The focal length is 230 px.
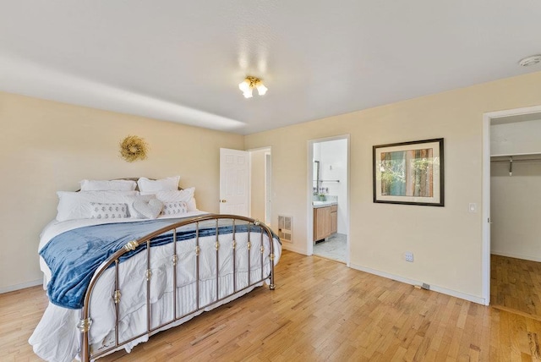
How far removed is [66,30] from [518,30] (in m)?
3.34

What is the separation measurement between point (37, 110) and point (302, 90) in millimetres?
3520

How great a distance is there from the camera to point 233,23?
1642 mm

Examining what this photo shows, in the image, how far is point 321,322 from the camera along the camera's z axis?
2246mm

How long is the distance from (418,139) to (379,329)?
7.59ft

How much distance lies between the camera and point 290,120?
420 cm

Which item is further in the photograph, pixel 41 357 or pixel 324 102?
pixel 324 102

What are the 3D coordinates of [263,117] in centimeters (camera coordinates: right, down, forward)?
(-12, -111, 399)

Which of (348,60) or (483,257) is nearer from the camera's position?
(348,60)

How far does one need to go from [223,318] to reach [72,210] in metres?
2.40

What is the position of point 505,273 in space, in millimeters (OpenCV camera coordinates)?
(3384, 1335, 3324)

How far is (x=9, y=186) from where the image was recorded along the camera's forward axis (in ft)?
9.54

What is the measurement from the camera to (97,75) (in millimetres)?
2447

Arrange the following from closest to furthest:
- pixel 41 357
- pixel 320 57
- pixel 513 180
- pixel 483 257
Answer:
1. pixel 41 357
2. pixel 320 57
3. pixel 483 257
4. pixel 513 180

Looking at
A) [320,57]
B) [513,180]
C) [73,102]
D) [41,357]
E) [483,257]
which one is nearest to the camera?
[41,357]

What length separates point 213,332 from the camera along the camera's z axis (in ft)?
6.86

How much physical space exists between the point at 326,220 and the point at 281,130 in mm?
2225

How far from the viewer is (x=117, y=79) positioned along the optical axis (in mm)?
2525

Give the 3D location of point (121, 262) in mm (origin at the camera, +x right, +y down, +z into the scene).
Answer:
(-1131, 618, 1747)

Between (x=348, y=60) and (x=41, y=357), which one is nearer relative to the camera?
(x=41, y=357)

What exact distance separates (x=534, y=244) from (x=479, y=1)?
434cm

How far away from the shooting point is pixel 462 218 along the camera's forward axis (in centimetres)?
272

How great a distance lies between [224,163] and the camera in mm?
4816
